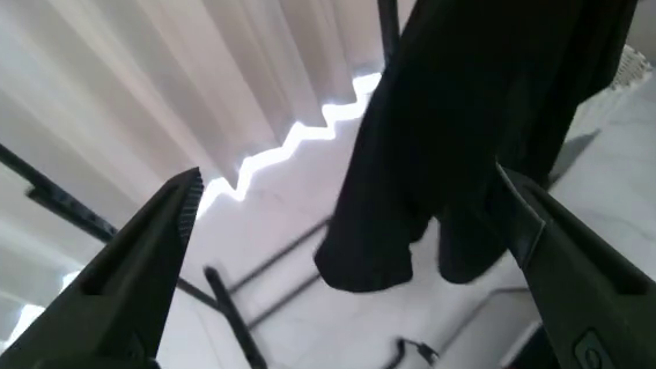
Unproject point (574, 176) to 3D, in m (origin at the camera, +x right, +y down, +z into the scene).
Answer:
(0.765, -0.025, 1.187)

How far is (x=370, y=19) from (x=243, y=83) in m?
0.524

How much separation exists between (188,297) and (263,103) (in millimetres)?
706

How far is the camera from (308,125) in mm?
1501

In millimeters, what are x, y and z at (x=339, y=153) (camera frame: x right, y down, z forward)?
(40, -118, 1429)

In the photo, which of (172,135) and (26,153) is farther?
(172,135)

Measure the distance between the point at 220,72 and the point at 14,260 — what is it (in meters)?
0.887

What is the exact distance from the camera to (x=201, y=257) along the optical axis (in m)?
1.271

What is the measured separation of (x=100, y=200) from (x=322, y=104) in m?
0.856

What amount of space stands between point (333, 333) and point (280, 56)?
0.897 metres

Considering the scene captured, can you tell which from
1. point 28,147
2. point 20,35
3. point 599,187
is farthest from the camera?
point 599,187

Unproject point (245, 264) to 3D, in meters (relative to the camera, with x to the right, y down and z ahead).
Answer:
(-0.276, 0.266, 1.231)

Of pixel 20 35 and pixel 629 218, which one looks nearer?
pixel 20 35

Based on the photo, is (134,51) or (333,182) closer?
(134,51)

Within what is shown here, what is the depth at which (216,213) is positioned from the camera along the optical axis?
1.361 metres

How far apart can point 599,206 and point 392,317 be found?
27.18 inches

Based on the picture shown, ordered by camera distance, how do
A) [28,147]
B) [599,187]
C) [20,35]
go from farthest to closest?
[599,187] > [28,147] > [20,35]

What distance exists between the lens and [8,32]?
0.807m

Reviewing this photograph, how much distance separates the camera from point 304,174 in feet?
4.601

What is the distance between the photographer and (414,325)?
3.362 feet

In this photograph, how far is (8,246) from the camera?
3.599ft

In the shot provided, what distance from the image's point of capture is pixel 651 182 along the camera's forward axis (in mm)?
1125

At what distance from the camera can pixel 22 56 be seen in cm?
84.6
